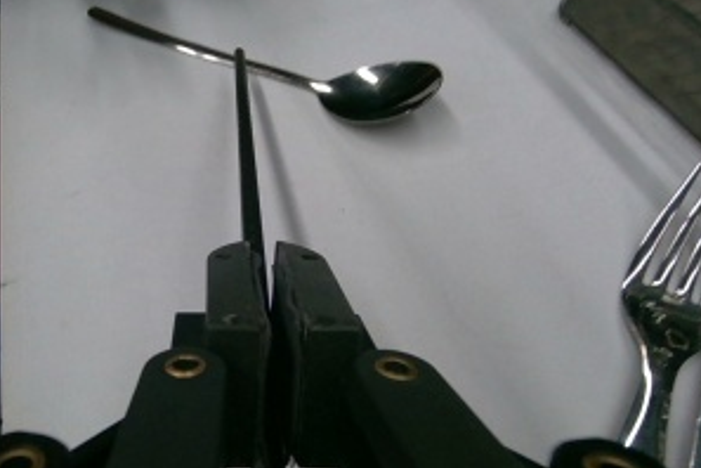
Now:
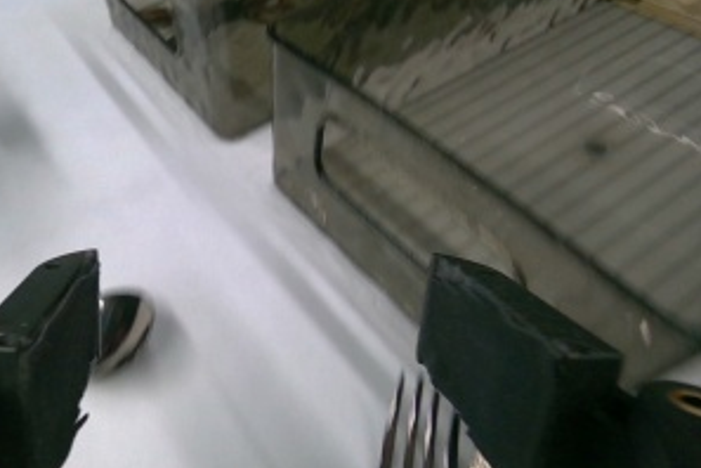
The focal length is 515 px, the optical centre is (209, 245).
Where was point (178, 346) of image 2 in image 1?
[443, 121]
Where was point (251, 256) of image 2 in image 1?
[522, 68]
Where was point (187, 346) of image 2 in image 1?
[452, 124]
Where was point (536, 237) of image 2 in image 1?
out of view
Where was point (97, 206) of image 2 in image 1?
[365, 6]
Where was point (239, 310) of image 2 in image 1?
[505, 108]
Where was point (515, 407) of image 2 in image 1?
on the gripper
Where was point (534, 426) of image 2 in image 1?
on the gripper
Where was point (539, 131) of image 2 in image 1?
out of view
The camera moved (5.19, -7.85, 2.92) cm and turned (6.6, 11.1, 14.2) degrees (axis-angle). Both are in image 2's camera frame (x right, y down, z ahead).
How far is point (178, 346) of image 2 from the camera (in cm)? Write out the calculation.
Same point in image 1: (443, 121)
Lens distortion: small
Without the rotation = (443, 121) rotated by (-6.6, -11.1, -14.2) degrees = (301, 150)
Disparity in y = 150 - 346 = -196 px
Pixels from centre = 150 - 245 = -95 px
Depth = (focal length * move down - pixels from centre * move ahead) / disparity = (515 * (-7.85) - (-95) * 2.92) / (-196) = (-4042.75 - (-277.4)) / (-196) = -3765.35 / (-196) = 19.2 cm
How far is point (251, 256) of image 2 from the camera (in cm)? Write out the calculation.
Same point in image 1: (522, 68)
Lens distortion: small
Without the rotation = (522, 68) rotated by (-6.6, -11.1, -14.2) degrees = (352, 92)
Disparity in y = 92 - 256 = -164 px
Pixels from centre = 92 - 245 = -153 px
Depth = (focal length * move down - pixels from centre * move ahead) / disparity = (515 * (-7.85) - (-153) * 2.92) / (-164) = (-4042.75 - (-446.76)) / (-164) = -3595.99 / (-164) = 21.9 cm
